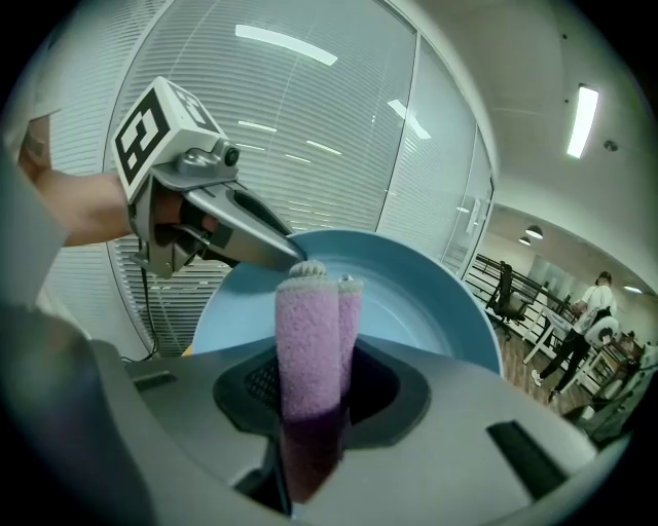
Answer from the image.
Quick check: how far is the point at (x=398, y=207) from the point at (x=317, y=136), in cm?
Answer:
The distance is about 52.2 centimetres.
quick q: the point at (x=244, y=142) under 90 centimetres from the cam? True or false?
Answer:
True
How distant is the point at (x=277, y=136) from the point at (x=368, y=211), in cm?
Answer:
Roughly 47.7 centimetres in a straight line.
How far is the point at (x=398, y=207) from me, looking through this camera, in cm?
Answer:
That's 74.2 centimetres.
